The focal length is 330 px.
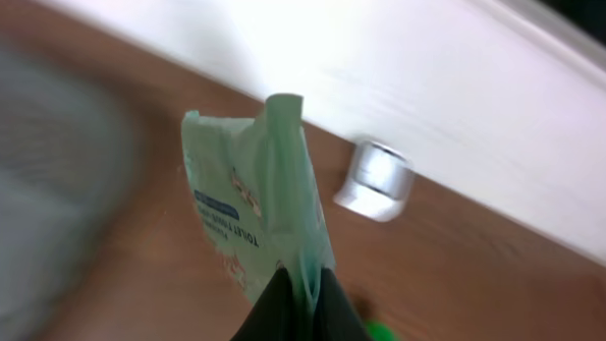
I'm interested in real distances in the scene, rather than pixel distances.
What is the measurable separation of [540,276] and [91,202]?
96.0 centimetres

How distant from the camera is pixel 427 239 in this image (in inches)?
27.51

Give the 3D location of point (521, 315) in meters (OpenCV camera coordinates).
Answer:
(0.478, 0.316, 0.722)

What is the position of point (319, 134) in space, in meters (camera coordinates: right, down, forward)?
(0.034, -0.075, 0.697)

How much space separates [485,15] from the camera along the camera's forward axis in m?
0.433

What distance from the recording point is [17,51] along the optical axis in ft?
1.684

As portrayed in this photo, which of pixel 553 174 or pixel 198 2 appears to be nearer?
pixel 198 2

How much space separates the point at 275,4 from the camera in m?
0.482

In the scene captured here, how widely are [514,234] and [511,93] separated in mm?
458

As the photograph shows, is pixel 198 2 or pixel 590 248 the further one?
pixel 590 248

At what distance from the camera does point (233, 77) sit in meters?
0.629

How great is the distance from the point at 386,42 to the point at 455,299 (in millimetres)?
517

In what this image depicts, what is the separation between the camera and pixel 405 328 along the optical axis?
59.6cm

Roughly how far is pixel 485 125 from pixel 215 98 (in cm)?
49.6

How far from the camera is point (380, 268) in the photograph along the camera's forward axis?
24.60 inches

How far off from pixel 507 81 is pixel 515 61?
37mm

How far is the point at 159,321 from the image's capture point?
44.9 cm

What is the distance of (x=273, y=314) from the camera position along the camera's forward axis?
0.068m

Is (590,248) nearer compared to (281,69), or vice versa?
(281,69)

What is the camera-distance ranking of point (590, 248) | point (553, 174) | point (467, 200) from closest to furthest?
point (553, 174), point (467, 200), point (590, 248)

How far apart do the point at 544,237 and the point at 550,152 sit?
0.371 meters

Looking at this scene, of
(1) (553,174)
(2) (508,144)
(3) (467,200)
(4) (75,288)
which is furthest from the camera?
(3) (467,200)

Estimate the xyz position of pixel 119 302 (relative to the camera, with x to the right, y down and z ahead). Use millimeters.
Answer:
(-246, 178, 438)
